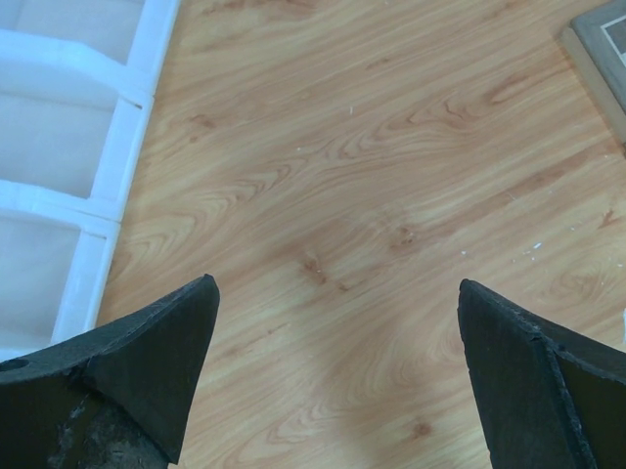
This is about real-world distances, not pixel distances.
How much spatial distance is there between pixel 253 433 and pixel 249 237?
0.173 m

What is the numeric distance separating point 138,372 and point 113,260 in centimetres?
34.2

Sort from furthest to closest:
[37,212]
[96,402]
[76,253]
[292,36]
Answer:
[292,36]
[76,253]
[37,212]
[96,402]

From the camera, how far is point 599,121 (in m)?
0.400

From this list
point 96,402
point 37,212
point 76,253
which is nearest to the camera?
point 96,402

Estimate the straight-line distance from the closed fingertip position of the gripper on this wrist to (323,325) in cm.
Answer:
24.1

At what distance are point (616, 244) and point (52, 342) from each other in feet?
1.641

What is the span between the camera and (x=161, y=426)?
0.106 m

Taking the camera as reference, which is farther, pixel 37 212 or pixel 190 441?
pixel 190 441

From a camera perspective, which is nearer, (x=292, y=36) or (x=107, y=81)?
(x=107, y=81)

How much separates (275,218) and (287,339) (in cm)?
11.2

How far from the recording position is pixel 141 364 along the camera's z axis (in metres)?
0.095

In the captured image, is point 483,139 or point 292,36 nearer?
point 483,139

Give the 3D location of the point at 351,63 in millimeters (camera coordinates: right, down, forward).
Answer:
(39, -173, 424)

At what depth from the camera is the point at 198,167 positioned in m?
0.414

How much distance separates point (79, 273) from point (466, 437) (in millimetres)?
356

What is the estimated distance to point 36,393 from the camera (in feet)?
0.206

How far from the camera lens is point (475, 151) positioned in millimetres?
401

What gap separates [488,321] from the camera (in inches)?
4.55

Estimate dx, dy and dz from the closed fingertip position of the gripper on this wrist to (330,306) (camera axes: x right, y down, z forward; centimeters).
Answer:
(0.8, 4.7, 23.5)

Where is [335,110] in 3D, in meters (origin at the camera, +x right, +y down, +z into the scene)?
(0.022, -0.122, 0.416)

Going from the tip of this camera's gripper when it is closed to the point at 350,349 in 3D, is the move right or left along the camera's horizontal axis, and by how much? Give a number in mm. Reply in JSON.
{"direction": "right", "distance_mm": 26}

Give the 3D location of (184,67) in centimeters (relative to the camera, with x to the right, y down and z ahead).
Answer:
(-12.9, -16.8, 43.3)

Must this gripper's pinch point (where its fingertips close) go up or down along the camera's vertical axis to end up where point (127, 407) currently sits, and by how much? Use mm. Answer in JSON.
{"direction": "down", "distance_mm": 17}

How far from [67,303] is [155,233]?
93 millimetres

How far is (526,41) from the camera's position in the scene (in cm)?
41.8

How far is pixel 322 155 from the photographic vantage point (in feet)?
1.343
